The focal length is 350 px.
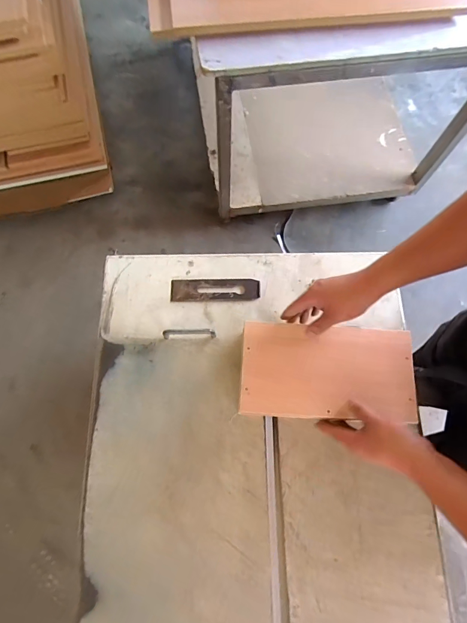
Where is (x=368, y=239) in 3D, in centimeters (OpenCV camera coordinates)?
(56.3, -30.1, 146.9)

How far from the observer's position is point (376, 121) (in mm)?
1315

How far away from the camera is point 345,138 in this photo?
4.300 feet

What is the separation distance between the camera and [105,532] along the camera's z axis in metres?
0.546

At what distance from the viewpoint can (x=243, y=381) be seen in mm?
549

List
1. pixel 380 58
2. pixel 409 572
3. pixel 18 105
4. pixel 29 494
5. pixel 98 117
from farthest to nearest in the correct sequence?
pixel 98 117 > pixel 29 494 > pixel 18 105 > pixel 380 58 > pixel 409 572

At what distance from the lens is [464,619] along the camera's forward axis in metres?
1.096

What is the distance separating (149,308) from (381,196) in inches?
41.75

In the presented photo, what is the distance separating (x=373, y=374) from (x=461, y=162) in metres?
1.333

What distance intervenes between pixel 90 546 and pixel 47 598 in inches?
34.44

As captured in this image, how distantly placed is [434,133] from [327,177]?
55.3 centimetres

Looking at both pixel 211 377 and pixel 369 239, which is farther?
pixel 369 239

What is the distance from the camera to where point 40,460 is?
4.023 feet

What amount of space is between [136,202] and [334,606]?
4.626 ft

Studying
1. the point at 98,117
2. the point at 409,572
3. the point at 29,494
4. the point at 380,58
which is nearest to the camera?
the point at 409,572

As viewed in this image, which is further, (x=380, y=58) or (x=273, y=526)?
(x=380, y=58)

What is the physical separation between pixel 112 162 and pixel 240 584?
57.25 inches

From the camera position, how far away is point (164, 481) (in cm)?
56.9

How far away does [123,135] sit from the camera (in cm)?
143.2

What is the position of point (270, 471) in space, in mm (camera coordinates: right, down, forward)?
(60, 263, 579)

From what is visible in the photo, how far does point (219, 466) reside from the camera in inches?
22.63

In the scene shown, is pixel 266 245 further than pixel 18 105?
Yes

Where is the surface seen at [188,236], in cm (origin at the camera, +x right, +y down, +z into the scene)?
(-18.5, -30.6, 144.4)
